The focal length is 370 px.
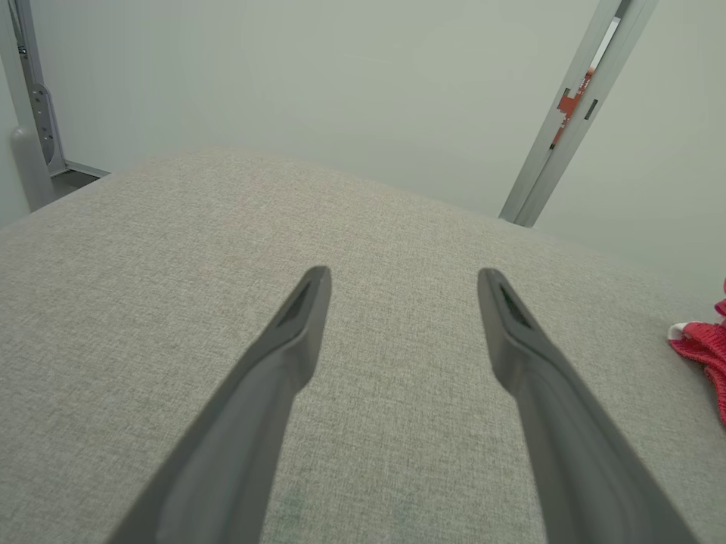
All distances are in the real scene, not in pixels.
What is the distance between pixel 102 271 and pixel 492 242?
1.058 ft

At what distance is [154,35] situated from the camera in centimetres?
67.6

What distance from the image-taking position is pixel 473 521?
0.540 feet

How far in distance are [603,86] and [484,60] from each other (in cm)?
20.6

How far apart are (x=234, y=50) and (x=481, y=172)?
508 millimetres

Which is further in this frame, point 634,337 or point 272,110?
point 272,110

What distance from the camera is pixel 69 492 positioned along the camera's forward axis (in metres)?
0.152

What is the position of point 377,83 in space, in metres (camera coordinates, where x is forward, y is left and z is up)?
(0.645, -0.029, 0.338)

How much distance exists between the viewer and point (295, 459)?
17.3cm

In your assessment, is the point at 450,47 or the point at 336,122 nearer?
the point at 450,47

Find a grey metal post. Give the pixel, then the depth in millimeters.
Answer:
(573, 113), 606 millimeters

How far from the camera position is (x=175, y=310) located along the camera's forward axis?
22.8 cm

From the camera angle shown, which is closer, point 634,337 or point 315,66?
point 634,337

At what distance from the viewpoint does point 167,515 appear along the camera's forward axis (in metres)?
0.051

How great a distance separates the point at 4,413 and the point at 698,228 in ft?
3.191

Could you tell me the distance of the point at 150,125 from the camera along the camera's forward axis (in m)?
0.783

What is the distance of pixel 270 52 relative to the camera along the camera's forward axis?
0.653 m

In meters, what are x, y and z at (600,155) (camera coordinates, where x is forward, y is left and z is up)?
(0.630, -0.437, 0.215)
